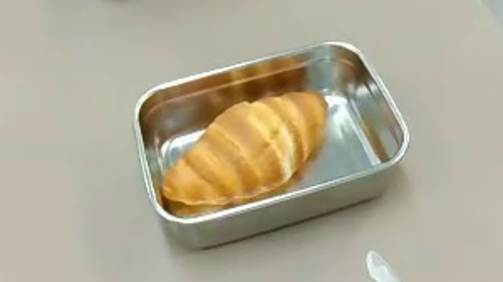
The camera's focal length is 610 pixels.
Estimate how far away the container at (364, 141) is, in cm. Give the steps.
Real size ≈ 12.9 cm
Opposite edges: (249, 63), (294, 223)
Size in pixels = √((294 - 249)² + (223 - 63)²) = 166 px
Distance = focal length · real size / size in pixels = 610 · 12.9 / 166 = 47.4 cm
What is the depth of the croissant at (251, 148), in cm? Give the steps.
Real size ≈ 13.0 cm
Opposite edges: (165, 177), (324, 124)
Size in pixels = √((324 - 165)² + (177 - 124)²) = 168 px
Distance = focal length · real size / size in pixels = 610 · 13.0 / 168 = 47.2 cm
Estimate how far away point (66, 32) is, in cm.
60.9
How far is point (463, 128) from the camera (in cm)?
47.0
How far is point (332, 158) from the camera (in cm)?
47.0
